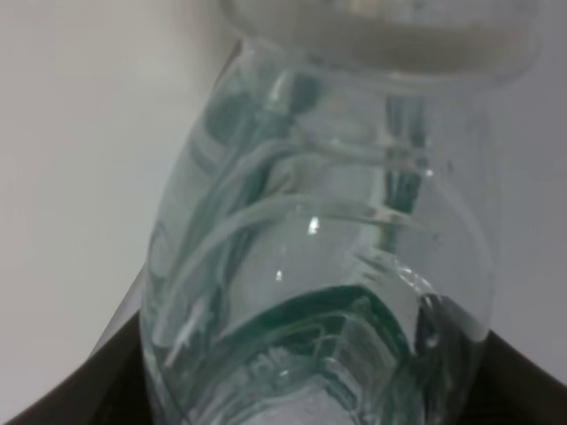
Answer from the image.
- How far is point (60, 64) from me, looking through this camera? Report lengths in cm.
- Somewhere near 21.5cm.
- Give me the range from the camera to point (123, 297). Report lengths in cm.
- Somewhere near 35.3cm.
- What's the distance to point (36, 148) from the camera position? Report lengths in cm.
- 23.4cm, roughly.
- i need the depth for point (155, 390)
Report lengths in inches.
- It's about 4.6in away.
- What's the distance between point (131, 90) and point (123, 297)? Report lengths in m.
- Just about 0.158m.
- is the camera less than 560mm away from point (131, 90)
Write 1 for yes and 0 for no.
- 1
